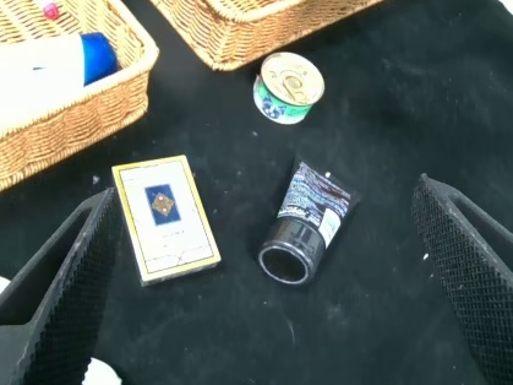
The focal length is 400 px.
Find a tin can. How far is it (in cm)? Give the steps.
Position in the image: (289, 81)
Edge pixels: (264, 113), (307, 60)
Apparent size = √((307 - 264)² + (113 - 60)²) = 68 px
Actual size ≈ 6.9 cm
Depth = focal length · actual size / apparent size = 400 · 6.9 / 68 = 40.6 cm
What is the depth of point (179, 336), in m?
0.286
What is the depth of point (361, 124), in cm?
42.9
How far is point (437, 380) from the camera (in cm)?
32.4
